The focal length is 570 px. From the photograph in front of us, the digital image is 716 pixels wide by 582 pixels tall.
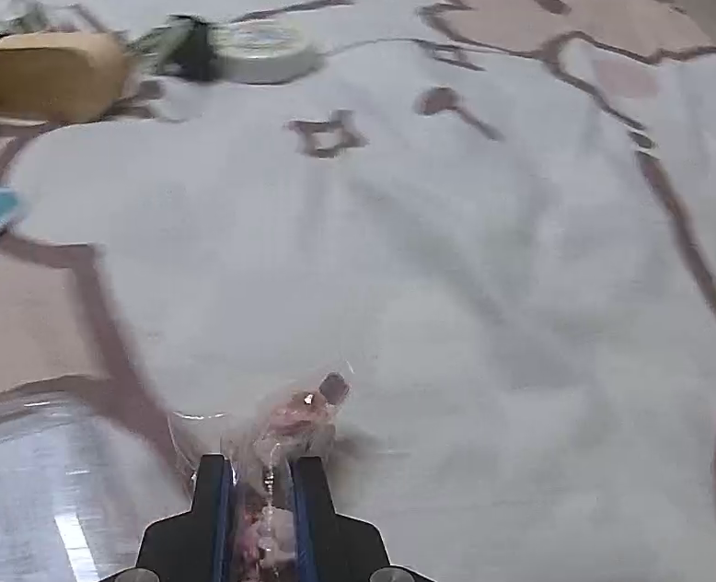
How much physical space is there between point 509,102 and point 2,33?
26.4 cm

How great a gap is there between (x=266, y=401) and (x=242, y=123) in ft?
0.426

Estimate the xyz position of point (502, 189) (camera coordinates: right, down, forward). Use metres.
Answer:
(0.053, -0.037, 0.201)

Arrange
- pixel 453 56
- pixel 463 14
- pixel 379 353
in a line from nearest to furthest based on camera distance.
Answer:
pixel 379 353
pixel 453 56
pixel 463 14

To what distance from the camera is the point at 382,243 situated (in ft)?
0.592

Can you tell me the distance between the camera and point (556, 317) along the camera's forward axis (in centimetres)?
16.6

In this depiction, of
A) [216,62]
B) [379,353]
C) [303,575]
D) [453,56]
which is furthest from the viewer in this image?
[453,56]

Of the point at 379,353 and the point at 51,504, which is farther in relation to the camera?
the point at 379,353

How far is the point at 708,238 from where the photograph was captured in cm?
19.6

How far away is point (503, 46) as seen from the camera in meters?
0.288

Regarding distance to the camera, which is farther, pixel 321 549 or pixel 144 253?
pixel 144 253

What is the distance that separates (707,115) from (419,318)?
0.230 meters

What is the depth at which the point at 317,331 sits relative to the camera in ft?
0.516

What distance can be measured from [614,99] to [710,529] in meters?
0.210

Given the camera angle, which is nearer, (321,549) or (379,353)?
(321,549)

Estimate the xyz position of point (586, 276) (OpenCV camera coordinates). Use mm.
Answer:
(76, -6, 178)

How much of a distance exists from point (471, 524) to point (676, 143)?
0.702ft

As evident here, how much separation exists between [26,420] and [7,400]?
0.39 inches

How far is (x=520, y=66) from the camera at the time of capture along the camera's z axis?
0.884ft

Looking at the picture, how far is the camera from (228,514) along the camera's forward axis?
0.316ft

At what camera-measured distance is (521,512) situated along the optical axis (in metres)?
0.127

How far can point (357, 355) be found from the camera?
0.153 metres

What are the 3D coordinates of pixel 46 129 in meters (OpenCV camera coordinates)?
(-0.138, -0.076, 0.223)
